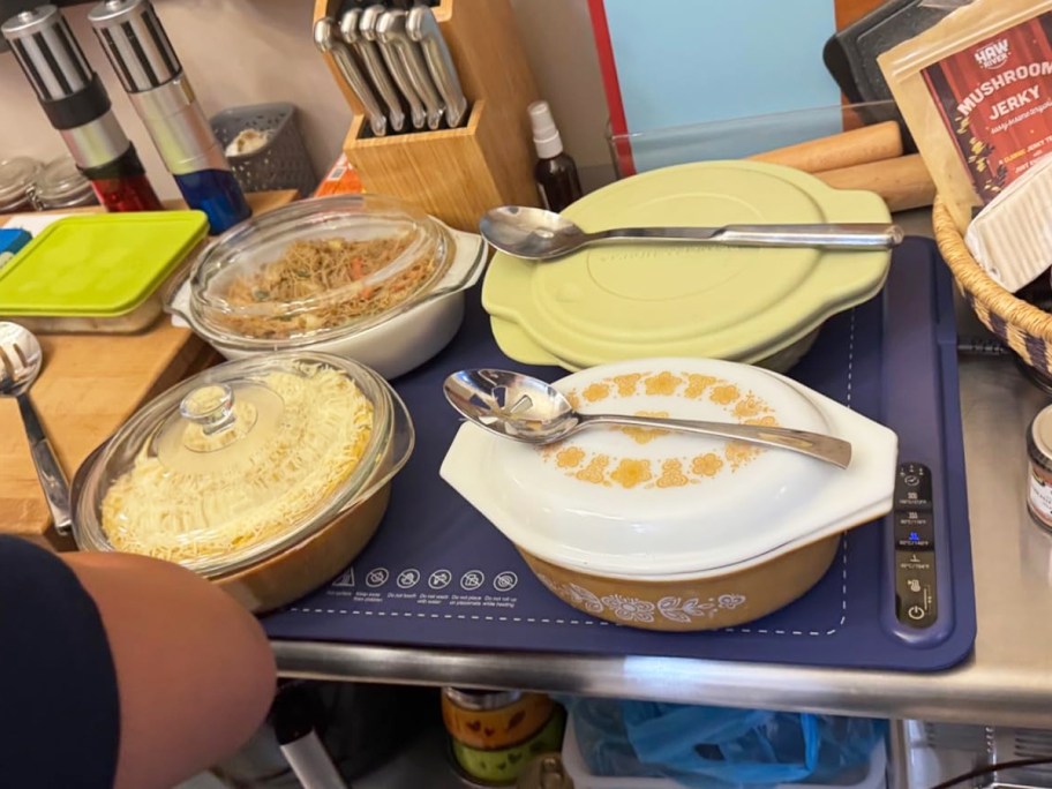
Looking through the camera, the stainless steel serving spoon at column 569, row 237 is about 4 ft away.
Of the two, the white casserole dish at column 676, row 476 and the yellow-green ceramic lid at column 686, row 276, the farther is the yellow-green ceramic lid.
The depth at the noodle casserole dish at column 250, row 474 is 4 ft.
Measured in 3D, the distance from the stainless steel serving spoon at column 569, row 237 to the noodle casserole dish at column 250, row 474 is 1 ft.
Along the camera's viewing axis, the rolling pin at column 840, row 149 is 4 ft out.
Pixel column 73, row 639 and the yellow-green ceramic lid at column 686, row 276 are 2 ft apart.
In terms of distance to the camera, between pixel column 73, row 639 and pixel column 219, row 64 the larger belongs to pixel column 219, row 64.
